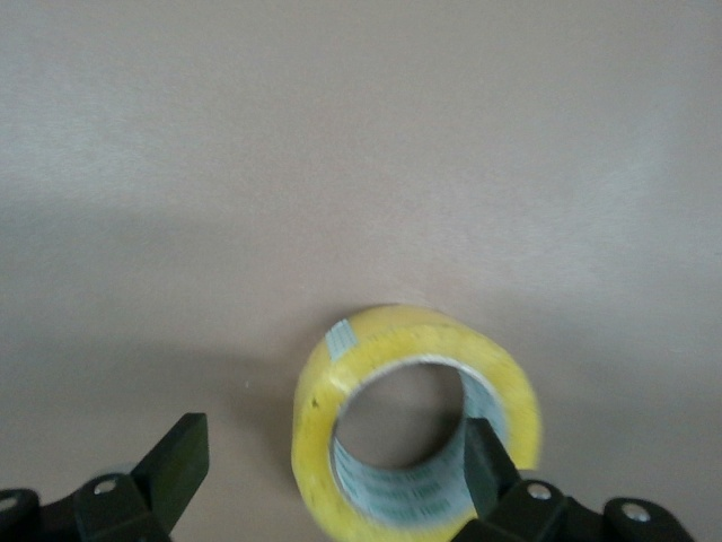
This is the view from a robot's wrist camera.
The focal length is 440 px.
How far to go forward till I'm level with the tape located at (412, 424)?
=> Around 6.7 cm.
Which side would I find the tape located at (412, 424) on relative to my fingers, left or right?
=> Right.
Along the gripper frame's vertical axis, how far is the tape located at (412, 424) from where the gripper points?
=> 2.3 cm down.
